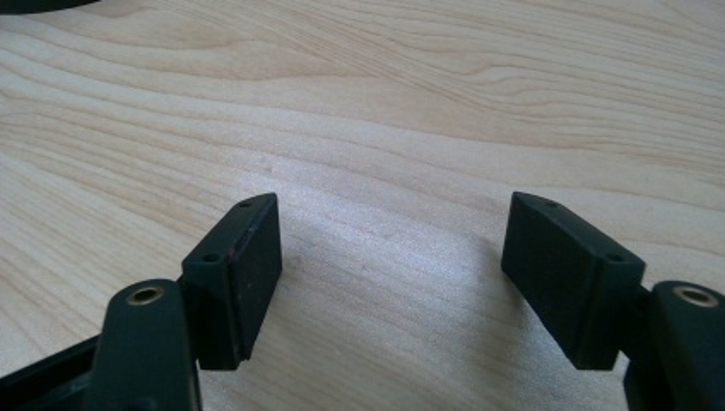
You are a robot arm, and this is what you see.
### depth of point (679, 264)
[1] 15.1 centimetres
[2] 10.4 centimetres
[2] 10.4 centimetres

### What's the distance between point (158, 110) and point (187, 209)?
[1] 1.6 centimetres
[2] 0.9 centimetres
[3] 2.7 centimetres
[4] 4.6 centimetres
[4] 4.6 centimetres

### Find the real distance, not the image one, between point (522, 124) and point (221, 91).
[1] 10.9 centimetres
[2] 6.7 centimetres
[1] 10.9 centimetres

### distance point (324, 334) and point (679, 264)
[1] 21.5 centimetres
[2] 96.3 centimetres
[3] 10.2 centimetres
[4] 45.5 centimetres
[3] 10.2 centimetres

